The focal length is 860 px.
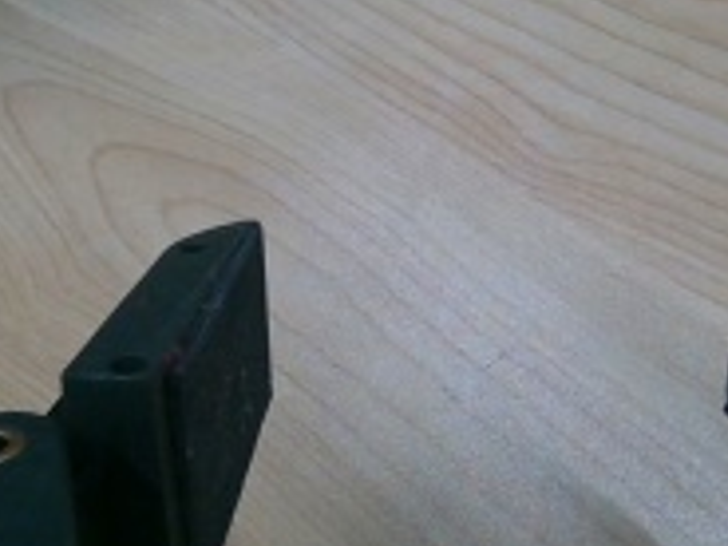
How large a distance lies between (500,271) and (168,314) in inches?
3.15

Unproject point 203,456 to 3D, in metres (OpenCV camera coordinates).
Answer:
(-0.014, 0.016, 0.076)

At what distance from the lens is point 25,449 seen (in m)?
0.067

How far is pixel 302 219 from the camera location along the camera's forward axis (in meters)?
0.157

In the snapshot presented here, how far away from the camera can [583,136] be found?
164 mm

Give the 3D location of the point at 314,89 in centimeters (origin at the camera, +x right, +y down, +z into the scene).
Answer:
(-1.0, -3.8, 17.7)

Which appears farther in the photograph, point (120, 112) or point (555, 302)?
point (120, 112)

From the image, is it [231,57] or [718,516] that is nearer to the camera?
[718,516]

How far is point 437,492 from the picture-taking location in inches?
4.90

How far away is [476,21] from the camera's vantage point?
0.612 ft

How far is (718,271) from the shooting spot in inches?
5.65

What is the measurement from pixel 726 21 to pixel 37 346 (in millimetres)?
152

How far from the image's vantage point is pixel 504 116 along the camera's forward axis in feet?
0.553

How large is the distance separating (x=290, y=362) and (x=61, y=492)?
0.256ft

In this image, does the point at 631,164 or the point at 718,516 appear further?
the point at 631,164

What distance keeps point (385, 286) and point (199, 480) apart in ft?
0.248

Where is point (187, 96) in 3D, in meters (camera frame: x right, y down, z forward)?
(-0.035, -0.036, 0.178)

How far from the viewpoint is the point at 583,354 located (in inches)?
5.35

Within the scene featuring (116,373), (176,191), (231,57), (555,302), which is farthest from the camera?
(231,57)

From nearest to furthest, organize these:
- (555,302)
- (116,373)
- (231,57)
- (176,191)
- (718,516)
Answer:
(116,373), (718,516), (555,302), (176,191), (231,57)

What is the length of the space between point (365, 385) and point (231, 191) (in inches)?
1.91

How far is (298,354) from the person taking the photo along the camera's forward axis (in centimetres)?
14.0

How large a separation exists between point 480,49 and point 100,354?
129 millimetres
